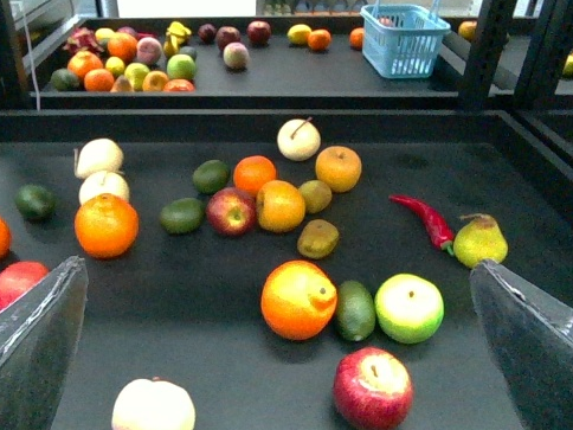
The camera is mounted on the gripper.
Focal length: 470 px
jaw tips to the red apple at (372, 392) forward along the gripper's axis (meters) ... 0.218
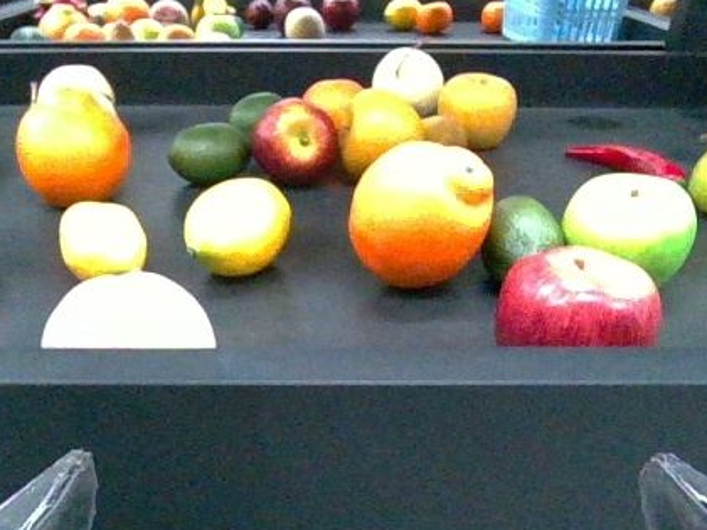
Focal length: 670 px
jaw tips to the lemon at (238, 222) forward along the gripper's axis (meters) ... 0.359
